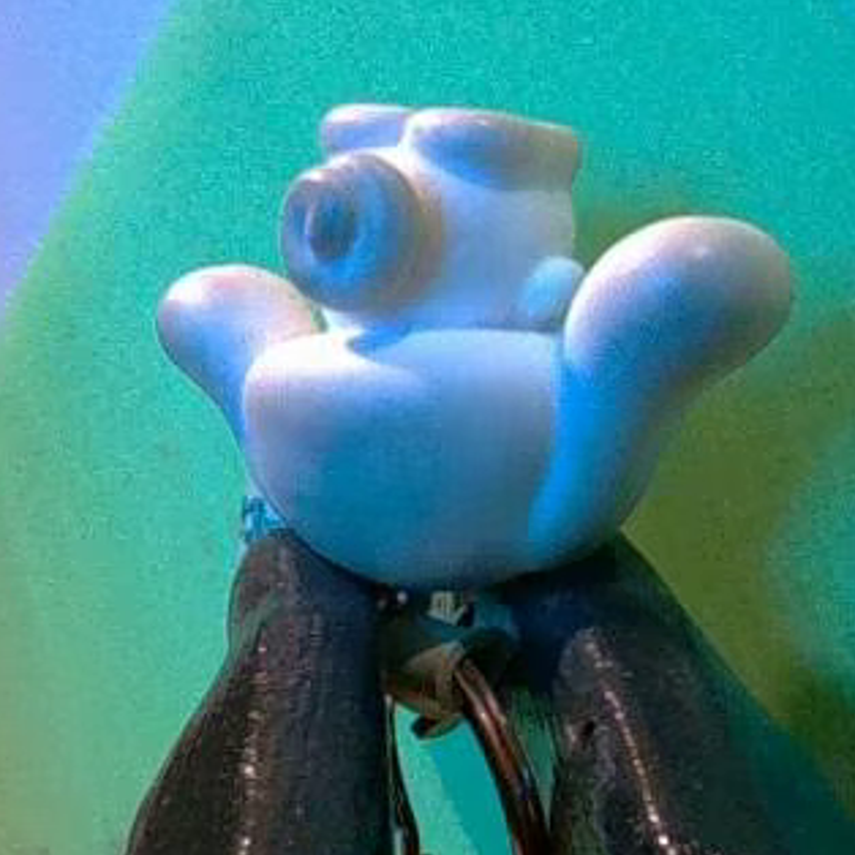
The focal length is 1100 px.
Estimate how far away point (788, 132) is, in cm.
9.0
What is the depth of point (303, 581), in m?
0.086
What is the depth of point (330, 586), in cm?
8.5
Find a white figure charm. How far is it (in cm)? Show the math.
Position in the image: (453, 426)
Opposite edges: (289, 188), (647, 478)
Size in pixels = sqrt((647 - 289)^2 + (478 - 188)^2) = 461 px
Real size: about 3.5 cm
Depth = focal length * real size / size in pixels = 1100 * 3.5 / 461 = 8.4 cm
